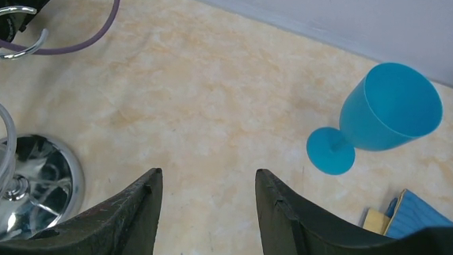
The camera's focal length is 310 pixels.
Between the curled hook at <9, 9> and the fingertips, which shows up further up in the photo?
The curled hook at <9, 9> is further up in the photo.

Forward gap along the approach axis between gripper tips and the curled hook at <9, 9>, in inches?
8.9 inches.

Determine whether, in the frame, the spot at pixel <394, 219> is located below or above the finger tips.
In the frame, the spot at pixel <394, 219> is below the finger tips.

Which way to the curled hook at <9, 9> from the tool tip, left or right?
Left, I think.

